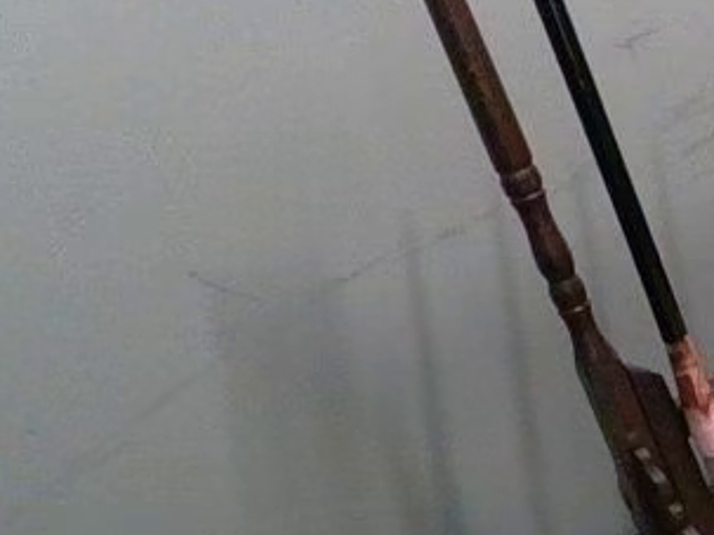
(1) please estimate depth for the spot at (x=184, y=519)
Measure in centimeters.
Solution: 39.6 cm.
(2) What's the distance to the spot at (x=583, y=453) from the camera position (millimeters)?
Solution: Maybe 414 mm.
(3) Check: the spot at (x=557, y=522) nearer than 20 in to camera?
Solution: yes
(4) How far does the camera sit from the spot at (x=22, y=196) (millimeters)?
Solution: Approximately 372 mm.
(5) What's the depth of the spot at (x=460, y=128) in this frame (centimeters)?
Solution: Maybe 39.6 cm.
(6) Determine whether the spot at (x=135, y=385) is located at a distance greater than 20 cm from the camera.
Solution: yes
